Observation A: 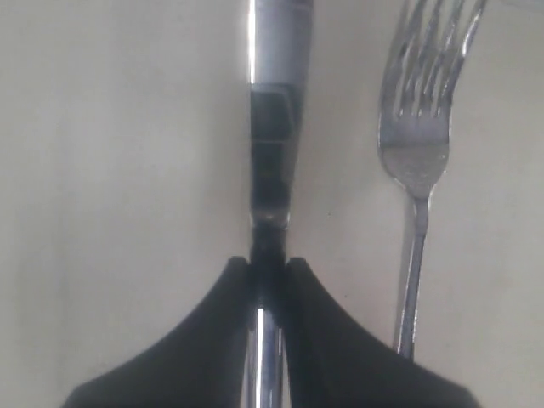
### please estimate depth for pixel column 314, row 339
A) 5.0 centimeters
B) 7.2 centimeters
B) 7.2 centimeters

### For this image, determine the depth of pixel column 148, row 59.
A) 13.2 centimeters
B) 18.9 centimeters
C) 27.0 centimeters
A) 13.2 centimeters

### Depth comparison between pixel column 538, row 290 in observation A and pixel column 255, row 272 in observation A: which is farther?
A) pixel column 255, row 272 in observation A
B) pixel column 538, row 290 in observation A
B) pixel column 538, row 290 in observation A

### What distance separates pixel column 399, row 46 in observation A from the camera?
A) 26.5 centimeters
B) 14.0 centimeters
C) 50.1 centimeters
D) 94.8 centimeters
B) 14.0 centimeters

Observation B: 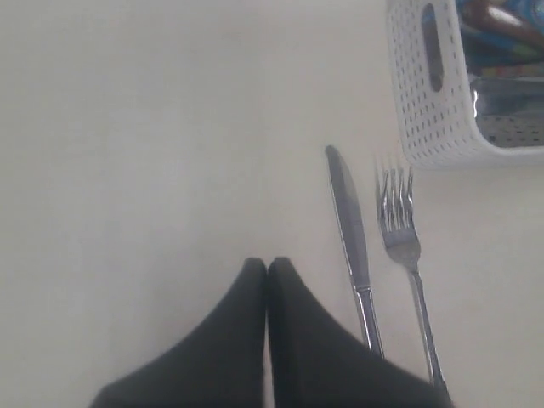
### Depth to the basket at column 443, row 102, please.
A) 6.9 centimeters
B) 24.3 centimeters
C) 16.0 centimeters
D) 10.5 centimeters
B) 24.3 centimeters

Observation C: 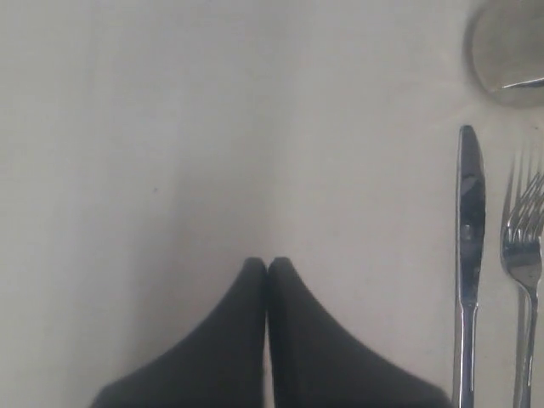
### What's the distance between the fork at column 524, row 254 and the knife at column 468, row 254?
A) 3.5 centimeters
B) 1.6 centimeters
A) 3.5 centimeters

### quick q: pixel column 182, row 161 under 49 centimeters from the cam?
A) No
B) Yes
B) Yes

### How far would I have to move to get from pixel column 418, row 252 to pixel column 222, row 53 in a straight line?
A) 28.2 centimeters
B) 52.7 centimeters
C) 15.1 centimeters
C) 15.1 centimeters

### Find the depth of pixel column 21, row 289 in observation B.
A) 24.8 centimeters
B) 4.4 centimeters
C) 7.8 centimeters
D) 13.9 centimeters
A) 24.8 centimeters

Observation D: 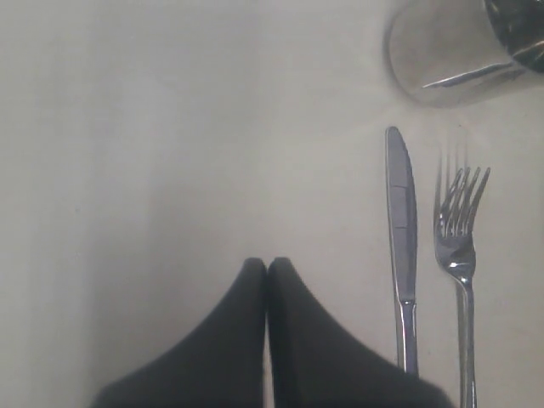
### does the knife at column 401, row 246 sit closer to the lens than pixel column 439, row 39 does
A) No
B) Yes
A) No

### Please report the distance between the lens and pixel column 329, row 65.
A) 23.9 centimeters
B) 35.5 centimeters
A) 23.9 centimeters

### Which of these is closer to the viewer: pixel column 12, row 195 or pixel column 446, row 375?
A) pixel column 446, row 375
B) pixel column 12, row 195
B) pixel column 12, row 195

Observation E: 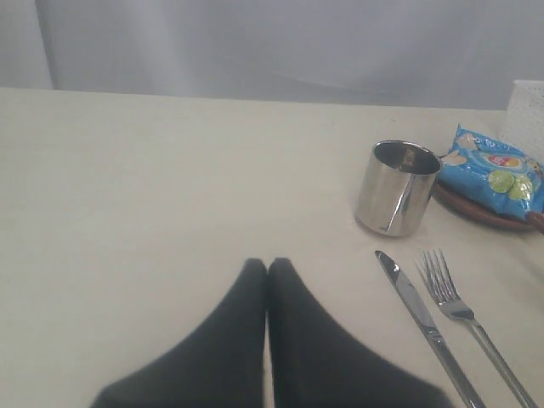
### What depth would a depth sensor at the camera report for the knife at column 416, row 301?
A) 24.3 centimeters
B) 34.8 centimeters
B) 34.8 centimeters

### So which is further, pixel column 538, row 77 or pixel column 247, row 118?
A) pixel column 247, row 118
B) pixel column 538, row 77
B) pixel column 538, row 77

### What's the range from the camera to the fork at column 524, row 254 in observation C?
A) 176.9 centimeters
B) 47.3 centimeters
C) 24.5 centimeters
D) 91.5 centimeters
C) 24.5 centimeters

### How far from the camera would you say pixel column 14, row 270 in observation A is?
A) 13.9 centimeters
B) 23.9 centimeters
A) 13.9 centimeters

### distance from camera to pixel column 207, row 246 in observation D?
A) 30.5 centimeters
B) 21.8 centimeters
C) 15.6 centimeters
B) 21.8 centimeters

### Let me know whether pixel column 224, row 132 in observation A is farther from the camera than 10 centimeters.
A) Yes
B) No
A) Yes

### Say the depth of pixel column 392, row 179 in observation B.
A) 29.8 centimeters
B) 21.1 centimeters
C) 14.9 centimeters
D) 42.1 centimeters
A) 29.8 centimeters

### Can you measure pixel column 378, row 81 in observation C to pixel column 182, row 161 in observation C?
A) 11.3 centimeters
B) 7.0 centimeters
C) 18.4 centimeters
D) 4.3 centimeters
A) 11.3 centimeters

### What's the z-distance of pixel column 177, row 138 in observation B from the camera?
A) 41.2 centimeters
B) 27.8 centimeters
B) 27.8 centimeters

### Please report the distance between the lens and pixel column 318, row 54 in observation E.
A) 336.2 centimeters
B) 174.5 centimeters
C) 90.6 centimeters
C) 90.6 centimeters

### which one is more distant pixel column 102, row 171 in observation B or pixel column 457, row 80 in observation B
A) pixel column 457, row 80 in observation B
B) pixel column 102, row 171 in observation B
B) pixel column 102, row 171 in observation B

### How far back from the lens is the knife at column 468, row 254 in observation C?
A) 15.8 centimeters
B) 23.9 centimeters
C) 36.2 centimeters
B) 23.9 centimeters

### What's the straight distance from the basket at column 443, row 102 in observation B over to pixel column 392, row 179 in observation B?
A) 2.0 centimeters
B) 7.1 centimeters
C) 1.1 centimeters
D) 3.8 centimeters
B) 7.1 centimeters

